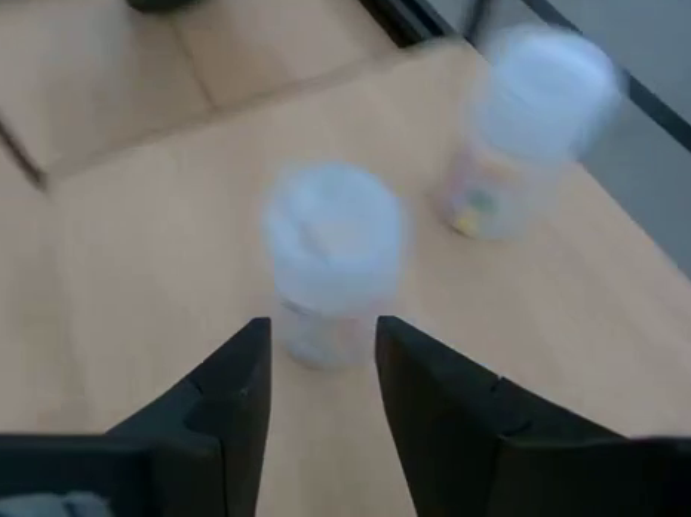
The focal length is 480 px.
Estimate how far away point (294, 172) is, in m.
0.184
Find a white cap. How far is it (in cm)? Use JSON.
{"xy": [549, 95], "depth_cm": 12.4}
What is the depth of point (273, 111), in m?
0.201
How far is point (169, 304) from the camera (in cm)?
16.2
